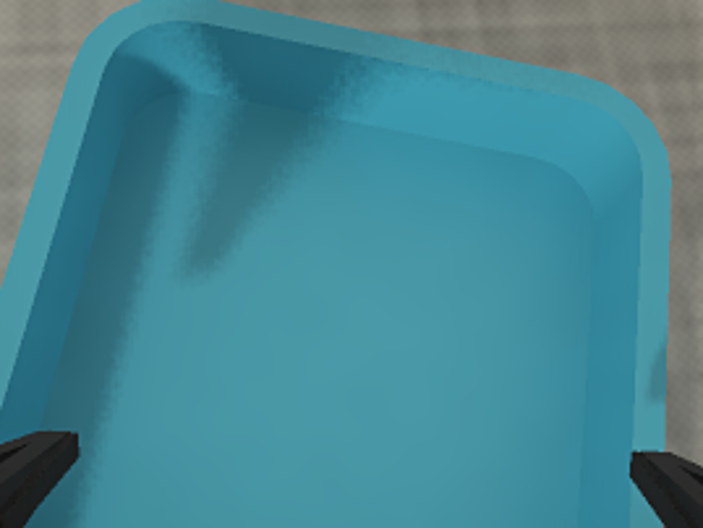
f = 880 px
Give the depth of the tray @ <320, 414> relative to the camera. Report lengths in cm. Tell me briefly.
About 17.3cm from the camera.
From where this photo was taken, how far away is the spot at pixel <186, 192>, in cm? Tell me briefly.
Close to 18.6cm.
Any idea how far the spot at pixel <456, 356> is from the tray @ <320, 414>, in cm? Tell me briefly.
The distance is about 3.0cm.
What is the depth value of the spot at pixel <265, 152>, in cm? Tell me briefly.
Depth: 19.2cm.
